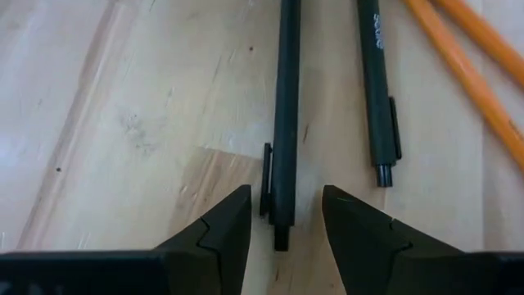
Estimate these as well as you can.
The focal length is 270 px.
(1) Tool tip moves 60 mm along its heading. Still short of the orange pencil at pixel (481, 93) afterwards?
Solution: No
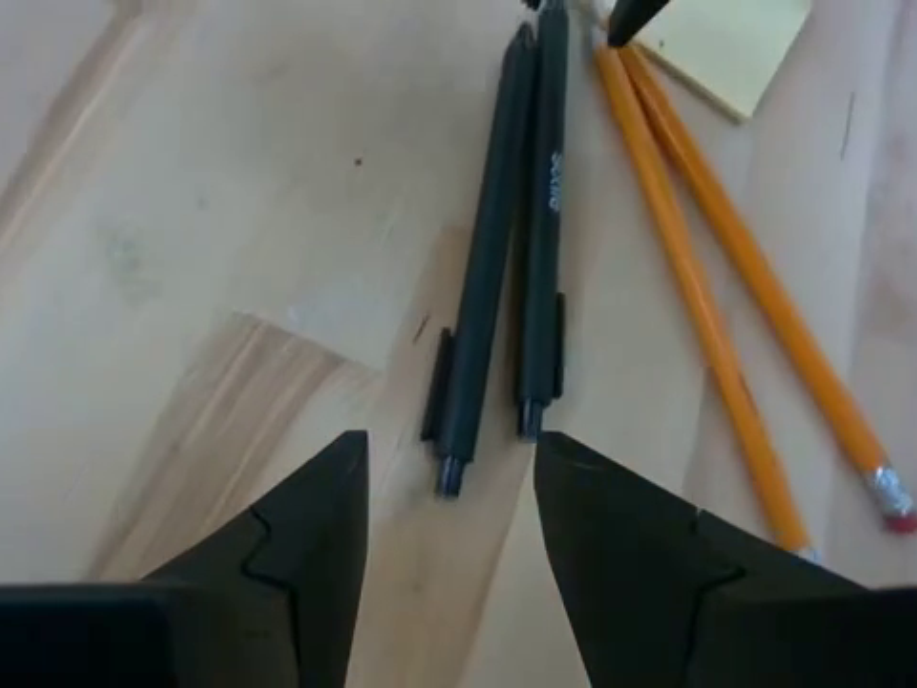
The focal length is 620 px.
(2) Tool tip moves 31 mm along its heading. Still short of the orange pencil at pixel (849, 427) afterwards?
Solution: Yes
